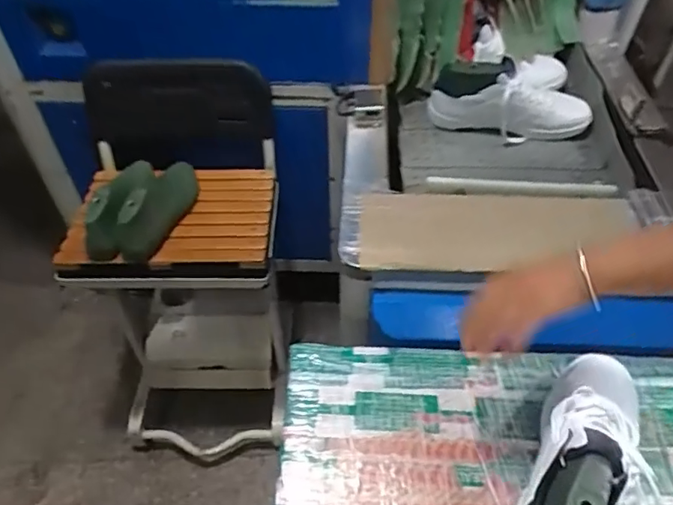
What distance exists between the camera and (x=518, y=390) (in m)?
0.74

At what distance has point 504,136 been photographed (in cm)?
105.6

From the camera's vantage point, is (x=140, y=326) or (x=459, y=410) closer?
(x=459, y=410)

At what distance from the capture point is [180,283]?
101.2cm

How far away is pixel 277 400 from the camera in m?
1.43

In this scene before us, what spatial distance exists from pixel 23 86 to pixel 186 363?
721mm

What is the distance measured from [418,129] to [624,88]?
1.319 feet

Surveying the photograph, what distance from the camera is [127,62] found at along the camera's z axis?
1.11m

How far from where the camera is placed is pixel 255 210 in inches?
43.81

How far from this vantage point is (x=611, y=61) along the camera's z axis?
1171 millimetres

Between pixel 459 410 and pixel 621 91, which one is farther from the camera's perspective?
pixel 621 91

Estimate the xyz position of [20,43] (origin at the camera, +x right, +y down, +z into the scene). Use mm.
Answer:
(-656, -435, 1132)

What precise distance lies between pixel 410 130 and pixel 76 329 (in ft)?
4.21

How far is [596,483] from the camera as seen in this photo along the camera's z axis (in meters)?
0.53

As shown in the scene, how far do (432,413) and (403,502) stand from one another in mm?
121

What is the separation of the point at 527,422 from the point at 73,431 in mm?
1304

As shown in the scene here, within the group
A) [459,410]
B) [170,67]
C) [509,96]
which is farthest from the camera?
[170,67]

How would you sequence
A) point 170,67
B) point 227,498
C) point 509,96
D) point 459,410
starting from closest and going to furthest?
point 459,410 → point 509,96 → point 170,67 → point 227,498

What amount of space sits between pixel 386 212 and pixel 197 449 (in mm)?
886

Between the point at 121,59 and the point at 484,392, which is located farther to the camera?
the point at 121,59

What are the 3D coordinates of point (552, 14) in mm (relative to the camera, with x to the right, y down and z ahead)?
(434, -478, 1093)

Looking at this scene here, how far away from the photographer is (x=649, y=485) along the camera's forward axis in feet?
2.10

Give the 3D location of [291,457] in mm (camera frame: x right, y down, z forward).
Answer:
(-55, 253, 673)
